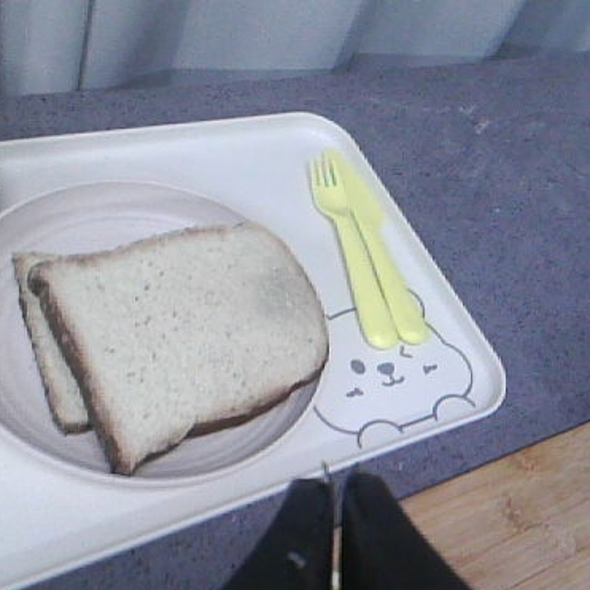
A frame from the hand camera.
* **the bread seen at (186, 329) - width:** 5.3 inches
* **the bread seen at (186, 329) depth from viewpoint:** 15.1 inches
